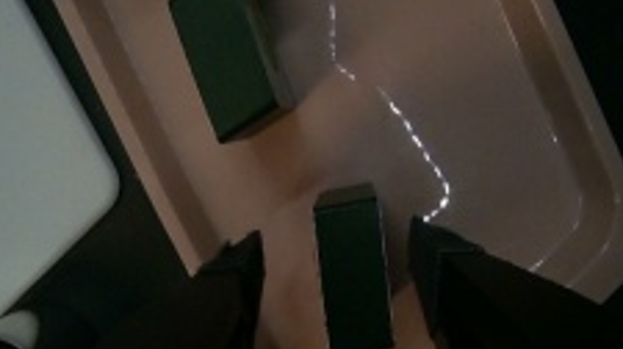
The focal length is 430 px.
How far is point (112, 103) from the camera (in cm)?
16.2
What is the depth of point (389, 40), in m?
0.16
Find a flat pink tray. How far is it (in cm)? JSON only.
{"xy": [513, 65], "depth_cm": 15.9}
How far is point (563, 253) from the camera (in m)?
0.16
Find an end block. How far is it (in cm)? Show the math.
Position in the image: (353, 300)
Edge pixels: (323, 273), (386, 266)
Size in the image = √((386 − 323)² + (273 − 266)²) = 63 px
Actual size ≈ 1.9 cm
Depth = focal length × actual size ÷ size in the image = 430 × 1.9 ÷ 63 = 13.0 cm
